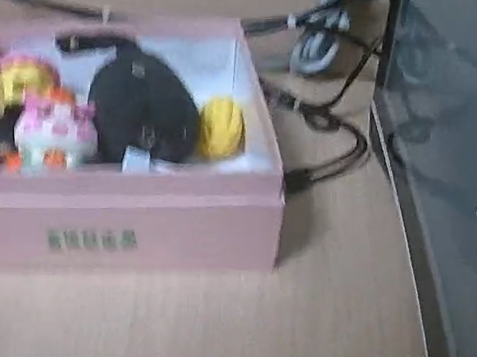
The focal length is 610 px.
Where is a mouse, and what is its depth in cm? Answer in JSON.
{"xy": [141, 102], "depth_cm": 35.4}
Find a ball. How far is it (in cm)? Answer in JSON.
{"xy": [220, 127], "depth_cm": 39.3}
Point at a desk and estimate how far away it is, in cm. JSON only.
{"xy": [141, 333], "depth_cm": 29.9}
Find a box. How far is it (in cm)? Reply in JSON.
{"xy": [96, 227], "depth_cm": 30.9}
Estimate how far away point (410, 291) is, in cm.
31.7
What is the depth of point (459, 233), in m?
0.25
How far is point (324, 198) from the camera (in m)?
0.38
